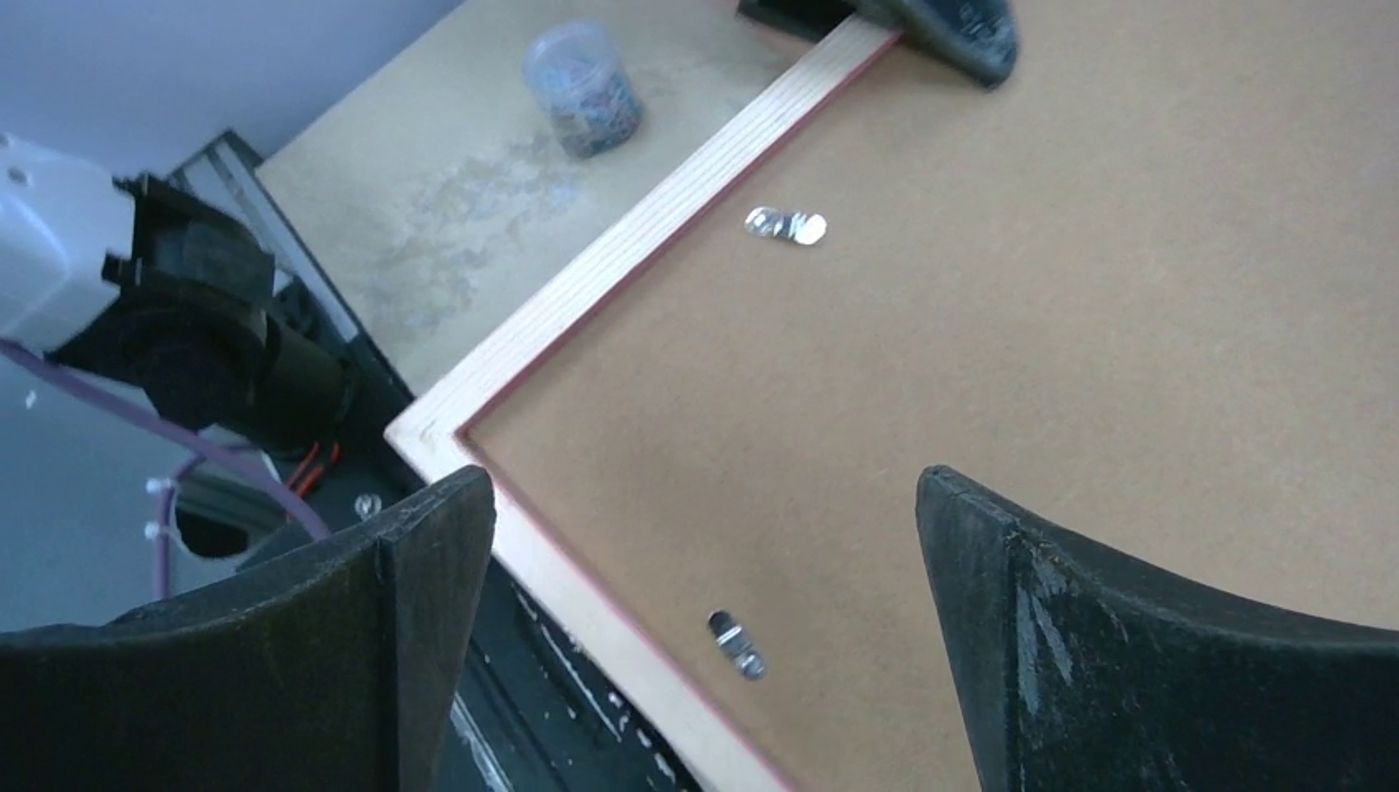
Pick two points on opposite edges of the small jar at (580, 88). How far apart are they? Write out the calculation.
Physical size ≈ 5.5 cm
Edges: (542, 107), (624, 68)
Apparent size = √((624 - 542)² + (107 - 68)²) = 91 px
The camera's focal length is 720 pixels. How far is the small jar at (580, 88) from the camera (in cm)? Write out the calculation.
Depth = focal length × physical size / apparent size = 720 × 5.5 / 91 = 43.5 cm
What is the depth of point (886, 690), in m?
0.20
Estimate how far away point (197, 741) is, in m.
0.06
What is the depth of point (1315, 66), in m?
0.24
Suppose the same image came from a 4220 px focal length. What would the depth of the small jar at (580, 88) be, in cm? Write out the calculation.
Depth = focal length × physical size / apparent size = 4220 × 5.5 / 91 = 255.1 cm
